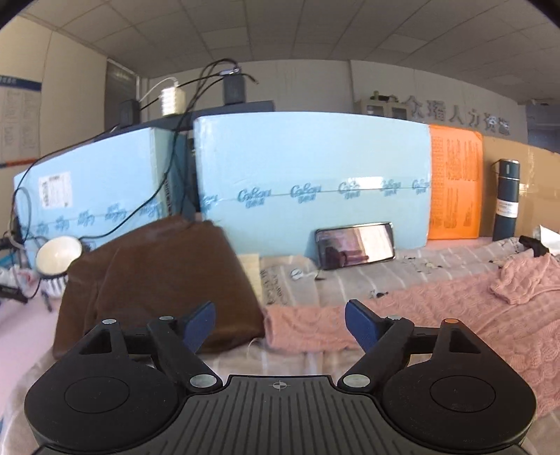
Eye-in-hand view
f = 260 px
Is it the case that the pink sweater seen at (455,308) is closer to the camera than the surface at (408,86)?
Yes
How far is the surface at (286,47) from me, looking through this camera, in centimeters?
Roughly 305.0 centimeters from the viewpoint.
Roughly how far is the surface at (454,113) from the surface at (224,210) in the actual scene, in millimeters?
approx 5185 millimeters
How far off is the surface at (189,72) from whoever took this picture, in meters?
The camera is 3.443 meters from the surface at (189,72).
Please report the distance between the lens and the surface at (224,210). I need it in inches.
The camera is 16.4 inches from the surface at (224,210).
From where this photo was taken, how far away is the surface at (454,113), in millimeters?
3660 millimeters or so.
